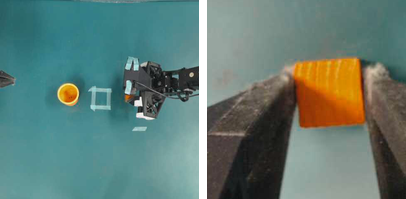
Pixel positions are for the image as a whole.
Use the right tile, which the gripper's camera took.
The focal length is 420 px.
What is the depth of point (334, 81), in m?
0.170
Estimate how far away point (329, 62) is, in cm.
17.2
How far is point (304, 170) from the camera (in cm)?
17.6
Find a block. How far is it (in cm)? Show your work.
Pixel: (328, 91)
Edge pixels: (326, 59), (331, 126)
Span in the image = √((331 − 326)² + (126 − 59)²) = 67 px
Physical span ≈ 2.7 cm
Depth = focal length × physical span / span in the image = 420 × 2.7 / 67 = 16.9 cm
